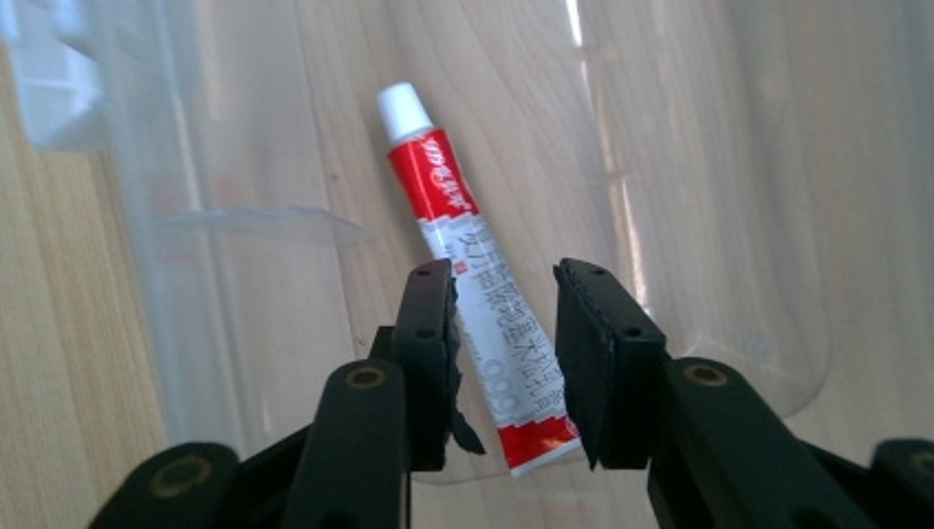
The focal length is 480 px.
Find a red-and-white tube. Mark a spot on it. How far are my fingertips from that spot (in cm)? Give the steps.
Where the fingertips would meet: pixel (504, 292), depth ≈ 11.2 cm
Red-and-white tube: pixel (461, 252), depth ≈ 14.8 cm
Ahead = object depth − fingertip depth = 14.8 − 11.2 = 3.6 cm
Right of the fingertips ≈ -1.0 cm
Down from the fingertips ≈ -1.0 cm
Straight-line distance = √(ahead² + right² + down²) = √(3.6² + (-1.0)² + (-1.0)²) = 3.9 cm
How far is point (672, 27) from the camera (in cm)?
17.0
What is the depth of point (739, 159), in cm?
17.3
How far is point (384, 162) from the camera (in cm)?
16.7
